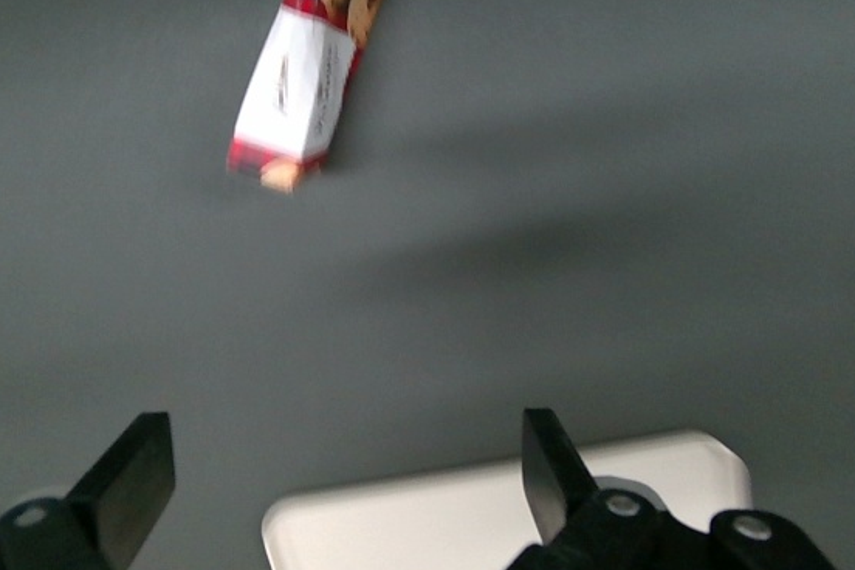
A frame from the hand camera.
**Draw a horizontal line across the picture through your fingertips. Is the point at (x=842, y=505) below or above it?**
Below

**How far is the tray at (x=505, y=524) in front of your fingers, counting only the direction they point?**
0.253 m

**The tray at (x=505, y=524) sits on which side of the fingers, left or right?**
Right

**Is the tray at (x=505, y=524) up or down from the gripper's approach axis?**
Down

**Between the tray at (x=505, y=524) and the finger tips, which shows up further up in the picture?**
The finger tips

